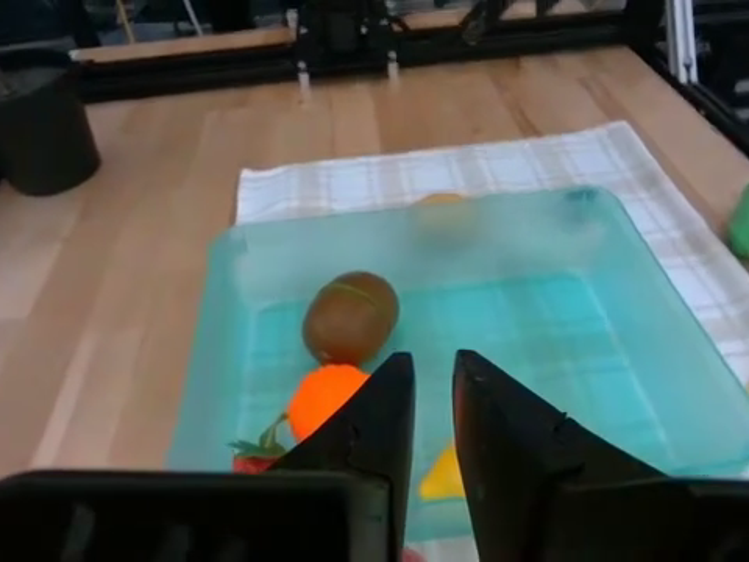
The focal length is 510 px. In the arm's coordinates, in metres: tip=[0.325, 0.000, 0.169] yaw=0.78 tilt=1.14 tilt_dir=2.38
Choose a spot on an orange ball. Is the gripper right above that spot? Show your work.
Orange ball: at (330, 384)
Going straight down, the gripper lands: below the image
Gap right in the image ≈ -0.051 m
Gap up in the image ≈ 0.089 m
Image right, in the arm's axes = (cos(yaw), sin(yaw)) = (cos(0.78), sin(0.78)) = (0.711, 0.703)
Image up, in the arm's axes = (-sin(yaw), cos(yaw)) = (-0.703, 0.711)
Move = gap right × image right + gap up × image up = -0.051 × (0.711, 0.703) + 0.089 × (-0.703, 0.711) = (-0.099, 0.027) m
Goal = tip + move = (0.325, 0.000) + (-0.099, 0.027) = (0.226, 0.027) m
Length of the move = √((-0.099)² + 0.027²) = 0.103 m
Lined up (within 0.02 m)? 0.103 ≥ 0.02, so no
